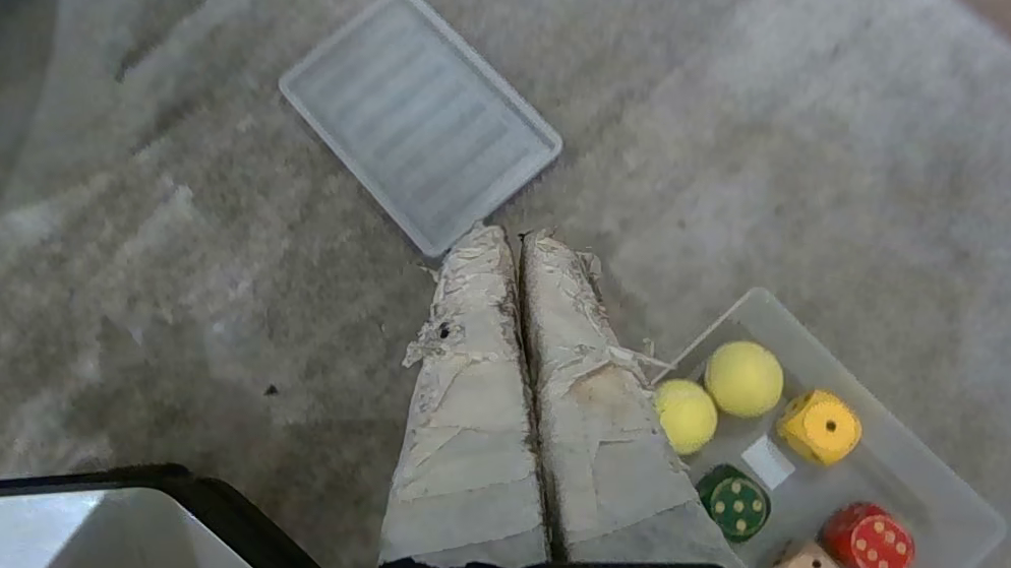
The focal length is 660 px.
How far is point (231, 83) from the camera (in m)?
0.731
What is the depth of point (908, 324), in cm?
60.8
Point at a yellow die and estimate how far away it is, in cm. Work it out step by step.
Pixel: (819, 427)
Edge pixels: (798, 452), (842, 402)
Span in the image = √((842 - 798)² + (452 - 402)²) = 67 px
Physical span ≈ 5.7 cm
Distance = focal length × physical span / span in the image = 660 × 5.7 / 67 = 56.1 cm
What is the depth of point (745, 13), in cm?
68.7
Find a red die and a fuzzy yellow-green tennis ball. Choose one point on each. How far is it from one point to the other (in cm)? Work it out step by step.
Red die: at (865, 535), depth ≈ 53.0 cm
Fuzzy yellow-green tennis ball: at (742, 376), depth ≈ 55.7 cm
Gap across the image ≈ 15.6 cm
Depth gap = 55.7 - 53.0 = 2.7 cm
Distance = √(gap across the image² + depth gap²) = √(15.6² + 2.7²) = 15.8 cm
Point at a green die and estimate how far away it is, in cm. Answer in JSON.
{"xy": [733, 498], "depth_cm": 54.2}
